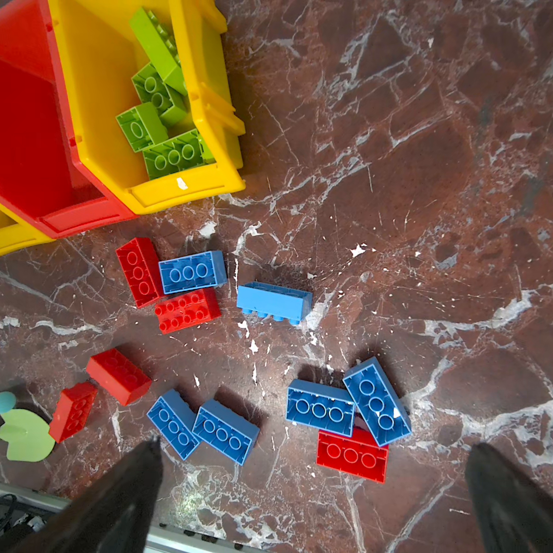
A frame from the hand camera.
[INFO] Distance (the short green brick seen at 141,123, the blue brick seen at 224,429): 28.7 cm
[INFO] the blue brick seen at 224,429 long side: 6.6 cm
[INFO] the blue brick seen at 224,429 measured width: 4.1 cm
[INFO] the blue brick seen at 224,429 distance from viewpoint: 32.0 cm
